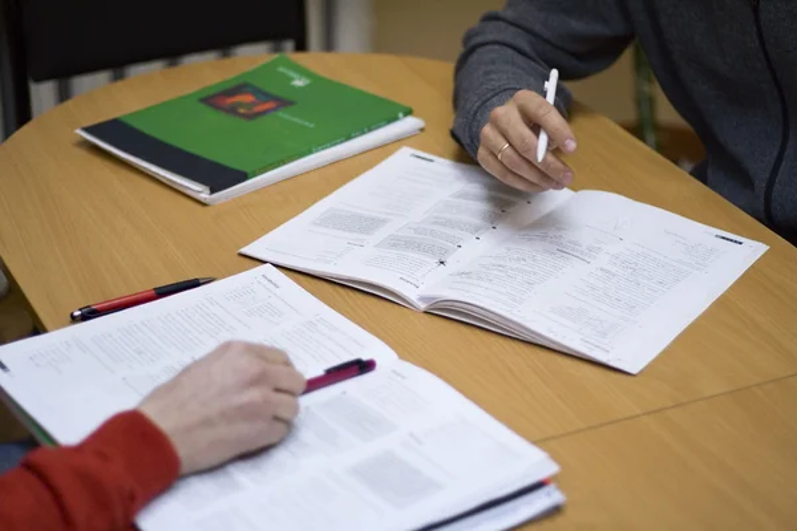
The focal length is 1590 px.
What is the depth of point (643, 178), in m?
1.553
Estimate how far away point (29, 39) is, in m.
1.837
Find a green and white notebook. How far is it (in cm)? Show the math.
Position in the image: (253, 130)
Edge pixels: (85, 138), (420, 120)
Span in pixels = sqrt((420 - 85)**2 + (138 - 120)**2) = 335 px
True span ~ 33.8 cm
Distance from the camera = focal length * true span / span in pixels = 1590 * 33.8 / 335 = 160.4 cm
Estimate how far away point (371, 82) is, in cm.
176.4
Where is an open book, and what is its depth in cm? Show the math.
Position in the image: (516, 255)
Edge pixels: (245, 247), (727, 287)
Span in pixels = sqrt((727 - 245)**2 + (287 - 247)**2) = 484 px
True span ~ 42.5 cm
Distance from the camera = focal length * true span / span in pixels = 1590 * 42.5 / 484 = 139.6 cm
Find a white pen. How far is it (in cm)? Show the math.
Position in the image: (550, 100)
Edge pixels: (538, 161), (554, 68)
Span in pixels = sqrt((554 - 538)**2 + (161 - 68)**2) = 94 px
True span ~ 8.8 cm
Distance from the camera = focal length * true span / span in pixels = 1590 * 8.8 / 94 = 148.9 cm
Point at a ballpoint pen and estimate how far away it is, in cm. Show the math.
Position in the image: (134, 299)
Edge pixels: (69, 317), (214, 279)
Span in pixels = sqrt((214 - 69)**2 + (317 - 279)**2) = 150 px
True span ~ 12.5 cm
Distance from the camera = focal length * true span / span in pixels = 1590 * 12.5 / 150 = 132.5 cm
